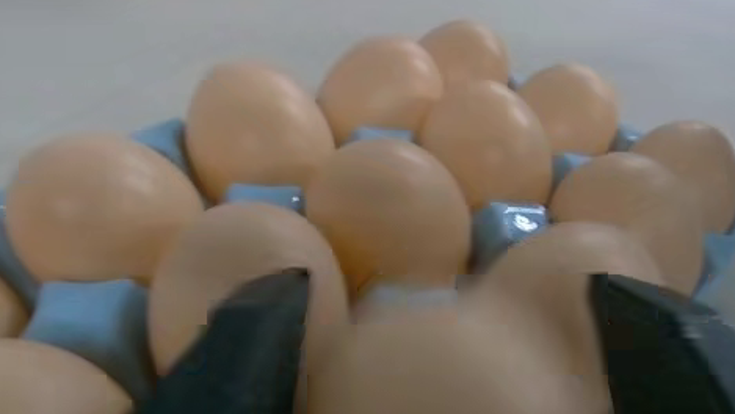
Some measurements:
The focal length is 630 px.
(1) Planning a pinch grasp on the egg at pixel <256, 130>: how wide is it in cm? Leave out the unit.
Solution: 3.5
